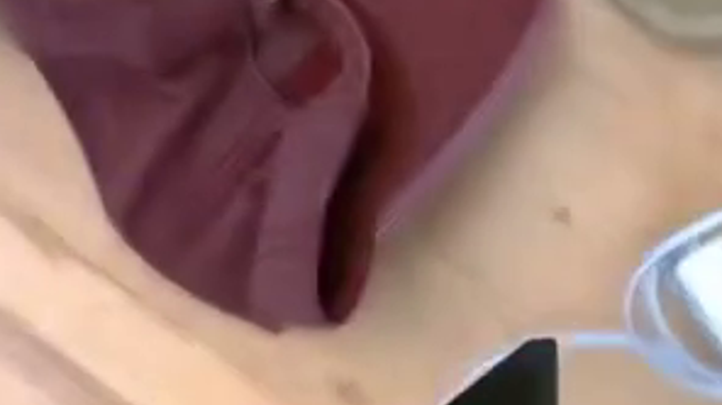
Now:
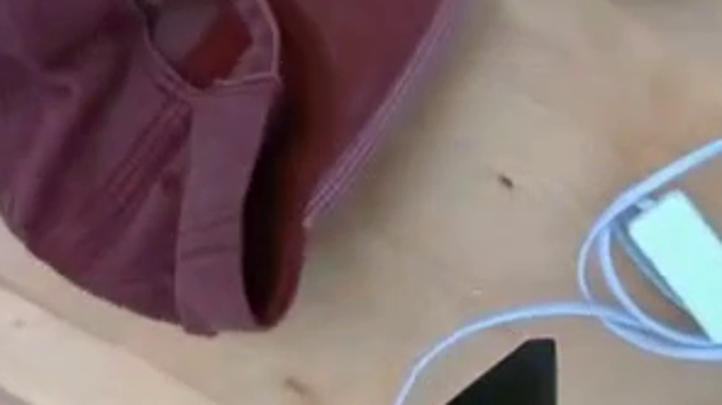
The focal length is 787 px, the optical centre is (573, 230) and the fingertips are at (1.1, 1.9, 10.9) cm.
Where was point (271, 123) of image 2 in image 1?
[355, 141]
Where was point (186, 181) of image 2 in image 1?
[272, 188]
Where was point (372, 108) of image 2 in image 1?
[447, 136]
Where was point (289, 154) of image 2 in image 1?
[365, 172]
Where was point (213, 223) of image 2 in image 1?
[292, 227]
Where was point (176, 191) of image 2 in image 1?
[262, 196]
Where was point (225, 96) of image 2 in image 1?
[315, 114]
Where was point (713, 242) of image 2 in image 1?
out of view
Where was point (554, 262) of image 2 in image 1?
[602, 294]
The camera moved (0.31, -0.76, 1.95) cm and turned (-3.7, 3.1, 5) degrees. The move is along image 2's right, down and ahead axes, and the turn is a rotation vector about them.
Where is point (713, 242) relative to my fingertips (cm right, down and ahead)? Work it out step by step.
In image 1: out of view, so can't triangulate
Estimated depth ≈ 30.1 cm
Right of the camera = (x − centre x) × depth ÷ focal length = (713 − 573) × 30.1 ÷ 787 = 5.4 cm
Down from the camera = (y − centre y) × depth ÷ focal length = (242 − 230) × 30.1 ÷ 787 = 0.5 cm
From the fingertips = (right, down, depth) − fingertips = (5.4, 0.5, 30.1) − (1.1, 1.9, 10.9) = (4.3, -1.4, 19.2) cm
Between the fingers? no
